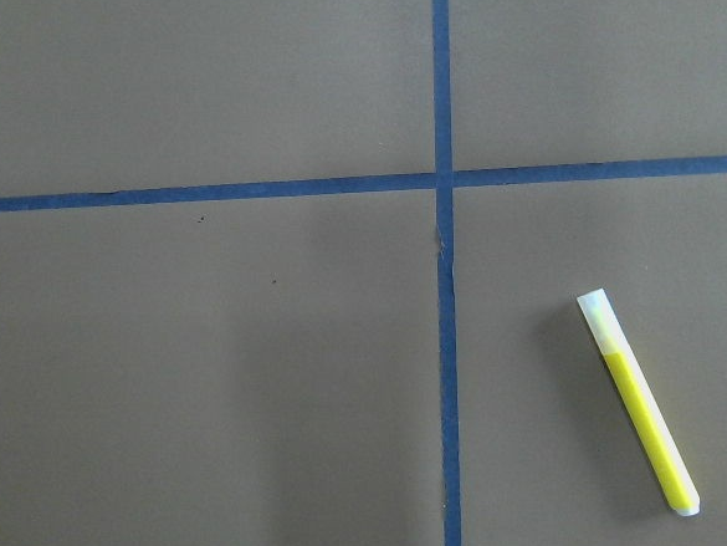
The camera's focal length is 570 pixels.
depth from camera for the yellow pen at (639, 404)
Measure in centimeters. About 32.1 centimeters.
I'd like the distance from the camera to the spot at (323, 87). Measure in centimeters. About 37.1 centimeters.
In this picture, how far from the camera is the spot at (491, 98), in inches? About 14.0 inches.
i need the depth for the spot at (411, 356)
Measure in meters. About 0.352 meters.
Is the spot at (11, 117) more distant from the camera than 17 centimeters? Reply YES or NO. YES.
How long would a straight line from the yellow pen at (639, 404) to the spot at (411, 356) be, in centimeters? About 13.0 centimeters.
